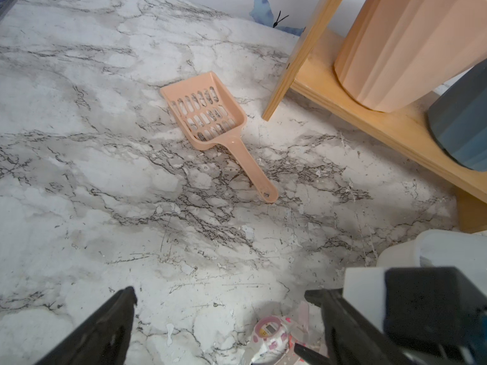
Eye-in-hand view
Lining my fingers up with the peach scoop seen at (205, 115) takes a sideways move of 29 mm to the left.
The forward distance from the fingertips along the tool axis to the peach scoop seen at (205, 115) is 243 mm.
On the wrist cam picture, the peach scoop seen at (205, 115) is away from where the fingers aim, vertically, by 29 mm up.
